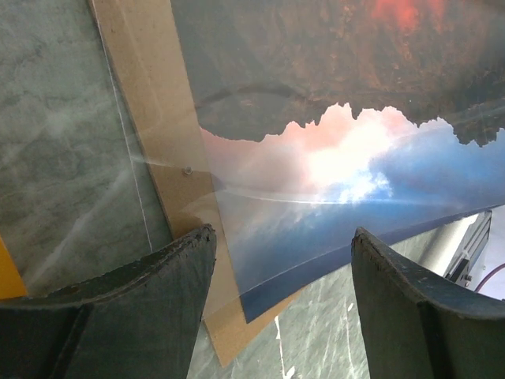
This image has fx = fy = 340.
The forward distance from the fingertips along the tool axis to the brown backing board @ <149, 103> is 2.2 cm.
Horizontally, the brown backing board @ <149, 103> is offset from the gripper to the left.
